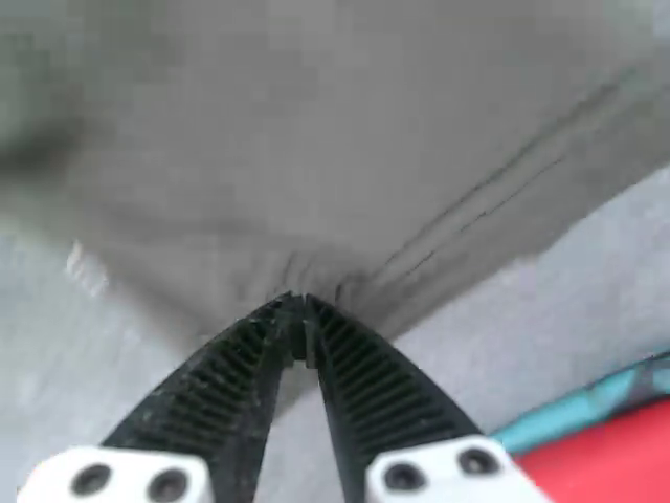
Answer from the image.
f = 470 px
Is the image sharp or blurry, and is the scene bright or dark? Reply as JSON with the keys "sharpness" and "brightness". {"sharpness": "blurry", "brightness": "bright"}
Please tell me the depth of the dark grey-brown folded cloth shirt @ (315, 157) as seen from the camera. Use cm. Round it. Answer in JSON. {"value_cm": 15}
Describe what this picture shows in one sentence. A black ribbed two-finger gripper with white mounts is at the edge of a grey-brown piece of cloth on a pale surface, with something red and something teal at the lower right.
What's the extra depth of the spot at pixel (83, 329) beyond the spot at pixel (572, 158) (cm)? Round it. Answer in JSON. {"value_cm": 3}
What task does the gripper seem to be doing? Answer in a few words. Gripping or handling a piece of cloth
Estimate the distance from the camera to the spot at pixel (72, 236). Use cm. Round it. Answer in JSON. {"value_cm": 16}
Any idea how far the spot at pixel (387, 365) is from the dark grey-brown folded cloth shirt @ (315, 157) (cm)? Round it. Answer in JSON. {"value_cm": 7}
